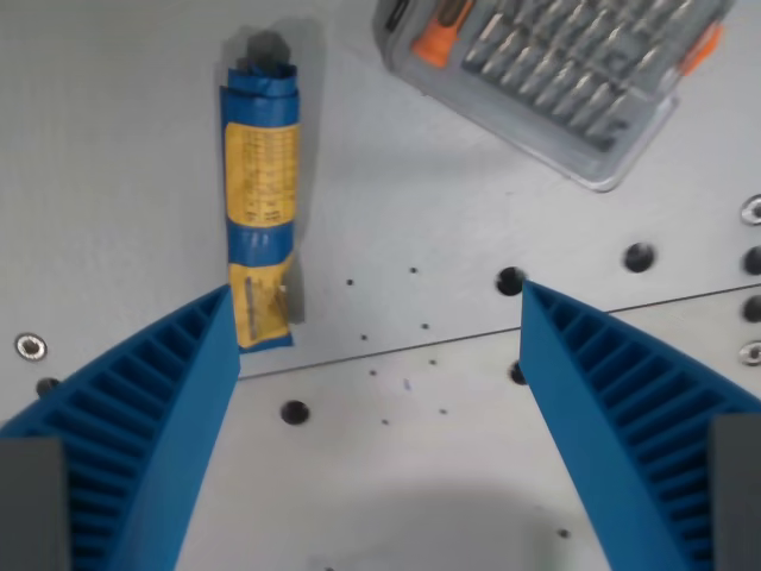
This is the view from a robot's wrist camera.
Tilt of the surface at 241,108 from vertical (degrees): 59°
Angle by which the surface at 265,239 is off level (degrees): 11°
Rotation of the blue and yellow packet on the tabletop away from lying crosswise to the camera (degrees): 87°
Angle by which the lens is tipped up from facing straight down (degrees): 26°
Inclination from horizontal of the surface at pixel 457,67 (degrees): 10°
